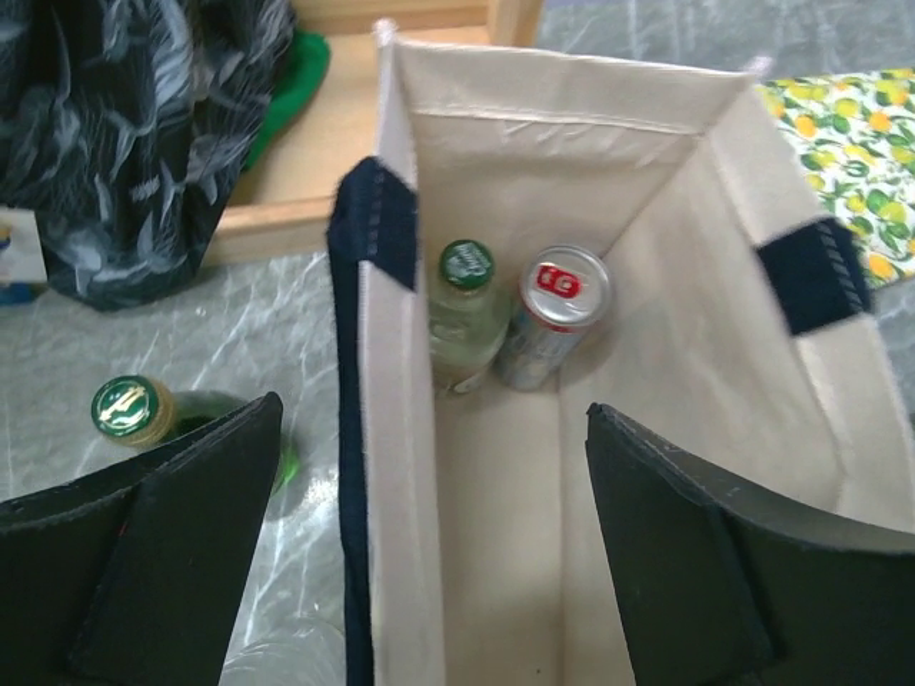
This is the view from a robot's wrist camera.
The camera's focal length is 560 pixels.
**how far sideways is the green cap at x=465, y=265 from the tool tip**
right: 9 millimetres

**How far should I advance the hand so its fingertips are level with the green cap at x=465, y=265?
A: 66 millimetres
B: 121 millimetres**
B

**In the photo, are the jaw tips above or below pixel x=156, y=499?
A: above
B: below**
A

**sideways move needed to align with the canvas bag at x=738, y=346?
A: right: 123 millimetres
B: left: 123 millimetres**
A

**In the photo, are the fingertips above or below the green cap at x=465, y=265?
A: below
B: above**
A

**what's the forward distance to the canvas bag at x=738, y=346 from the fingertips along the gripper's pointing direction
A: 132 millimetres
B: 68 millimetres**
B

